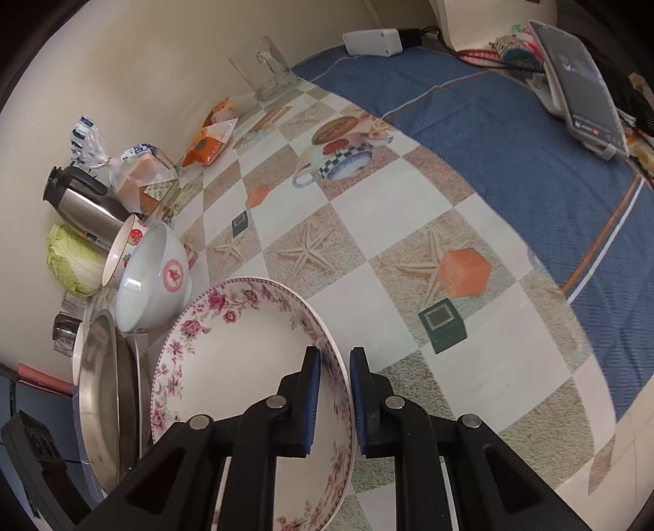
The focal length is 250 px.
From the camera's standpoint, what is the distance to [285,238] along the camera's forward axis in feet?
0.628

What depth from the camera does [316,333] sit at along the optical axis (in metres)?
0.126

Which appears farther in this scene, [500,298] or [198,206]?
[198,206]

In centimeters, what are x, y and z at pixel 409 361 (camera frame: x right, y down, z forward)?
(4.1, 3.9, 12.3)

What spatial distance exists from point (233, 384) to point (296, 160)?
209 millimetres

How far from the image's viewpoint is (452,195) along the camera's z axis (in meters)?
0.143

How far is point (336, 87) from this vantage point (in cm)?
26.2

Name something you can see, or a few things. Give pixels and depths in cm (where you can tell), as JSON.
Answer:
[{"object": "glass mug", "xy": [266, 70]}, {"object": "phone", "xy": [581, 78]}, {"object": "steel flask", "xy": [82, 204]}, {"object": "plate", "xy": [245, 351], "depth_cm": 16.3}, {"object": "cabbage", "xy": [74, 257]}, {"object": "orange snack packet", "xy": [209, 143], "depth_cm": 30.1}]

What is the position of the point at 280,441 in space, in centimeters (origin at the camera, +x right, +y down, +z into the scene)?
(-1.5, 4.6, 6.4)

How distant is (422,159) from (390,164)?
2.5cm

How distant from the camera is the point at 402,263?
0.472ft

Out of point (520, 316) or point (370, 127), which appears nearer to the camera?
point (520, 316)

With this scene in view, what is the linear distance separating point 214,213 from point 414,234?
225 mm

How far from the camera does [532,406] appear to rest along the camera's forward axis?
85 mm

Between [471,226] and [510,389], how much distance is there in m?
0.095

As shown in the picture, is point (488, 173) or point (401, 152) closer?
point (488, 173)

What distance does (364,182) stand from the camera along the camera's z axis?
0.176 metres

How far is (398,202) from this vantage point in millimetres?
158
